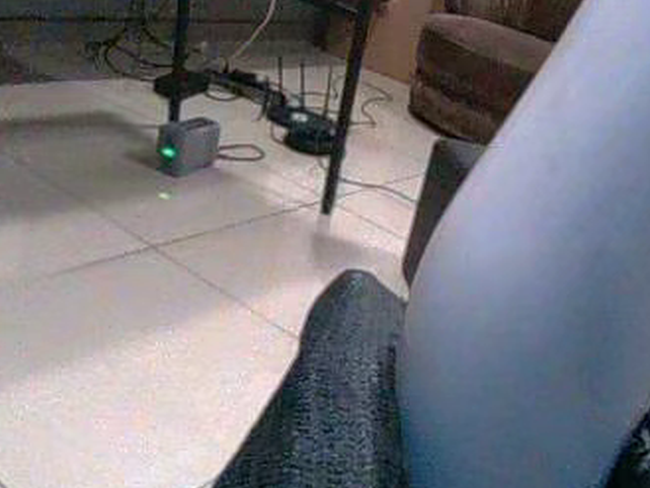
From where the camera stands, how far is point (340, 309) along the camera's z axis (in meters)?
0.083

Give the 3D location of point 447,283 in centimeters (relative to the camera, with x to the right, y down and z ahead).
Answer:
(1.0, 0.3, 6.6)

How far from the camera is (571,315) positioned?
2.33 inches

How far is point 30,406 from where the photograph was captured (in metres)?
0.997

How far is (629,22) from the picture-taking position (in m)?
0.059

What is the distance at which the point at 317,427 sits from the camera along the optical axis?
0.209ft

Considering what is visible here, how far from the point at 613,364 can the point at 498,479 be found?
14 mm

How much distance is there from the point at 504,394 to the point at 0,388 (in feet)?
3.447

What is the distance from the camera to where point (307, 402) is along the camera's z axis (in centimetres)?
6.7

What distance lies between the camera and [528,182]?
0.203 ft

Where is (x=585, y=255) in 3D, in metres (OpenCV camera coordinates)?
(0.020, 0.001, 0.059)

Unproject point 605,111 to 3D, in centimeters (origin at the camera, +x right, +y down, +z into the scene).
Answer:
(2.1, -1.0, 5.8)

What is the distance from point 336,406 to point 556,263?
22 millimetres

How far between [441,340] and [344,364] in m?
0.010

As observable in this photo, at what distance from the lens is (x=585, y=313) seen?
0.193ft

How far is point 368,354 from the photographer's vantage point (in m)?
0.074
